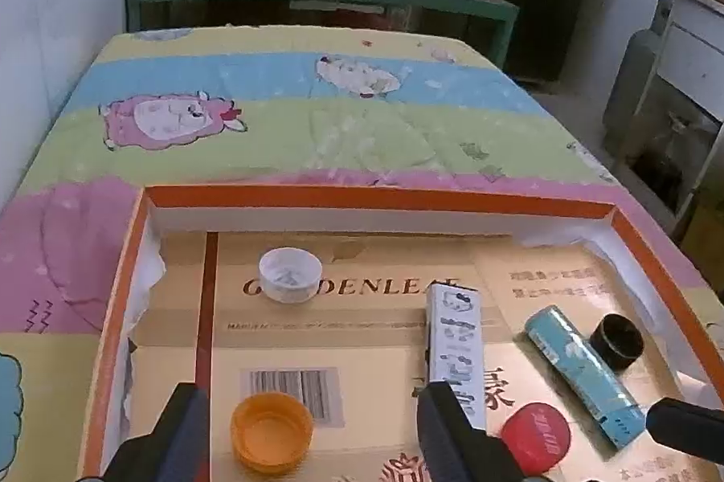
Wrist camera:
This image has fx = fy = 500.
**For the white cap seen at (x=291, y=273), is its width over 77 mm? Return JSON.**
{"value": false}

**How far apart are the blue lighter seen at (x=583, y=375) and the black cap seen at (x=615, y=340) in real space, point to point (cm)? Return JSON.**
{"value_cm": 4.3}

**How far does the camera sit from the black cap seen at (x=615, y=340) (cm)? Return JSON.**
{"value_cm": 22.8}

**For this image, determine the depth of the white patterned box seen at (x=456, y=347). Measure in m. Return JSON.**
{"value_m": 0.208}

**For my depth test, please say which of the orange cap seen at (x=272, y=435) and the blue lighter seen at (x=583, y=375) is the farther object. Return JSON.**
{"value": "blue lighter"}

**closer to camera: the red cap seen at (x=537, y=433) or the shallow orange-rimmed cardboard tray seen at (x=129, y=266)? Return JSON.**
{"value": "red cap"}

